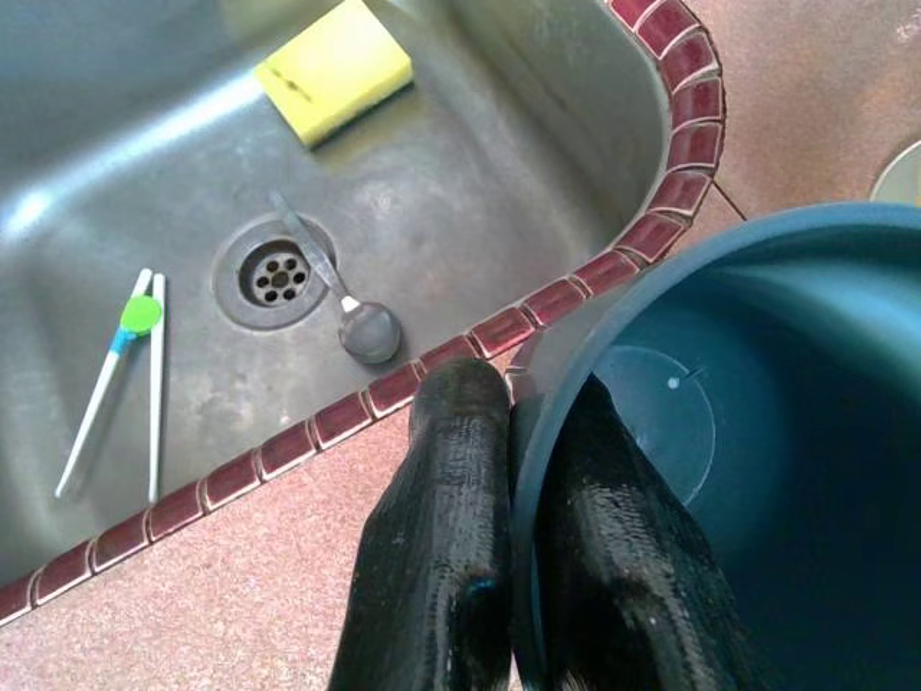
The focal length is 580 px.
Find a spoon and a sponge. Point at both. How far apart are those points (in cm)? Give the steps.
Spoon: pixel (369, 327), depth ≈ 36.0 cm
Sponge: pixel (343, 64), depth ≈ 39.3 cm
Difference in the image plane ≈ 18.3 cm
Depth difference = 39.3 - 36.0 = 3.3 cm
Distance = sqrt(difference in the image plane^2 + depth difference^2) = sqrt(18.3^2 + 3.3^2) = 18.6 cm
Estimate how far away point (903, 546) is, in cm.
8.6
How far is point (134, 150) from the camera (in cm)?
41.0
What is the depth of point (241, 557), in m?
0.171
